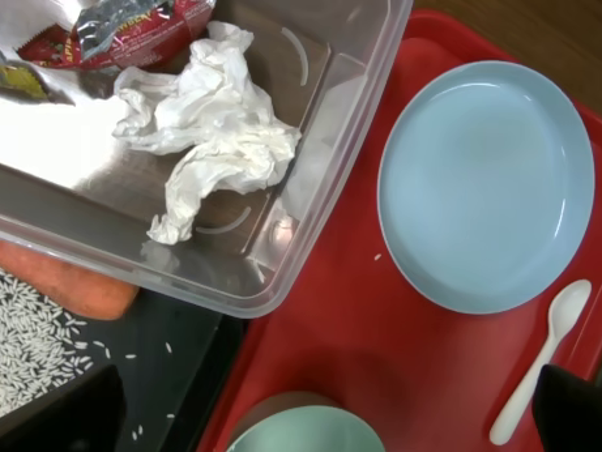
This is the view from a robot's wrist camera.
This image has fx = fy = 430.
find the forward offset of the pale blue round bowl at (486, 180) from the fingertips along the approach axis
Round it. Write numbers in words.
Answer:
Twenty-five centimetres
Which way is the pale blue round bowl at (486, 180) from the fingertips, left or right, and how far? Round it. Write numbers in words.
Answer:
Right: twelve centimetres
